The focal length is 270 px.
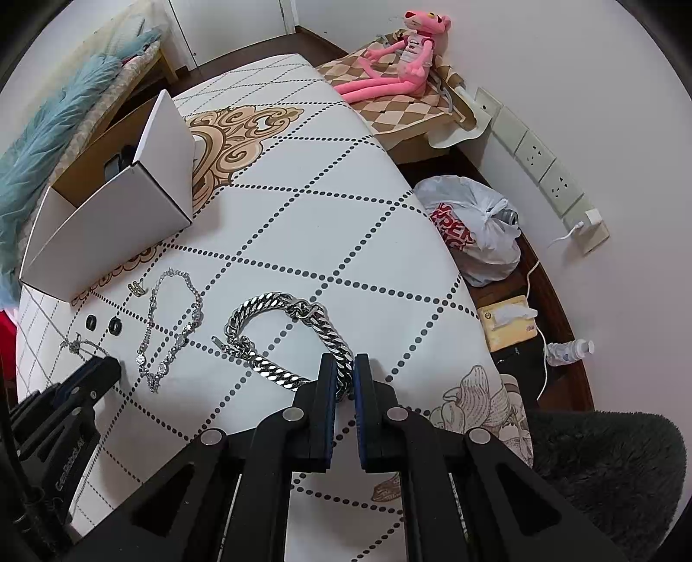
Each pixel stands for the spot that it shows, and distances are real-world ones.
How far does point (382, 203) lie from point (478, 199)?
440mm

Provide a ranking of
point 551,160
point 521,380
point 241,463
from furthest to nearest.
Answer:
point 521,380, point 551,160, point 241,463

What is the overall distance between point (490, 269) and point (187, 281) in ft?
1.862

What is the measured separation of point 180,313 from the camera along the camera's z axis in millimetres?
147

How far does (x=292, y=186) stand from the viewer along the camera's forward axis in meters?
0.172

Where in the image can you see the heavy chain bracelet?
[277, 342]

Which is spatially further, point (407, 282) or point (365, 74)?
point (365, 74)

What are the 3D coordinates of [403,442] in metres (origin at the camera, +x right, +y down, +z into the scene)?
(0.017, 0.043, 0.068)

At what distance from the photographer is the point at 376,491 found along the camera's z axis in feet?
0.355

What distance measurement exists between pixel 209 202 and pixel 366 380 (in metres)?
0.169

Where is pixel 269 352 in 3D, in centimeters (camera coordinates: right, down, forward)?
(-4.0, 3.1, 13.6)

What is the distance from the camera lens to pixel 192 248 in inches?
6.40

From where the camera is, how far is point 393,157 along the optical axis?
57.3 centimetres

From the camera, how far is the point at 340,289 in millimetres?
145

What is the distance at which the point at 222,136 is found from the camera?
0.205m

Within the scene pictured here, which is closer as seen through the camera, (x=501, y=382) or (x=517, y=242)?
(x=501, y=382)

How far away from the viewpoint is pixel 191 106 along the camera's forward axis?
242 millimetres

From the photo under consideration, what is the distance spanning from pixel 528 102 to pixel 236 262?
604 mm
